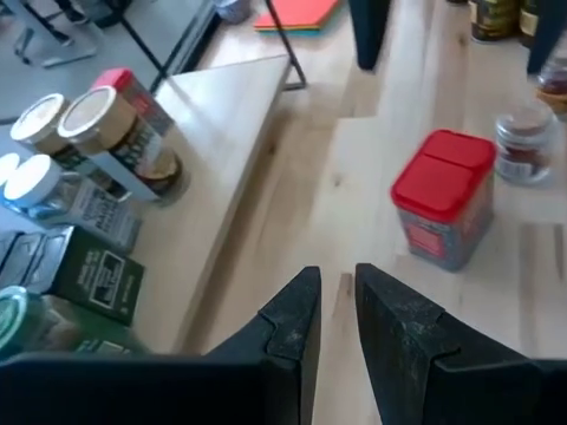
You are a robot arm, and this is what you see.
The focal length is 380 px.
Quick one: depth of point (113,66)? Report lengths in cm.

About 295.9cm.

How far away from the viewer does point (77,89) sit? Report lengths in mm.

Maybe 3029mm.

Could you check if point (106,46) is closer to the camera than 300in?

Yes

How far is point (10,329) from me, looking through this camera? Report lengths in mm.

I'd say 223mm.

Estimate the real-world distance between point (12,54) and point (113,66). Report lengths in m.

Close to 2.060m.

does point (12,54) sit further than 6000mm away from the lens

No

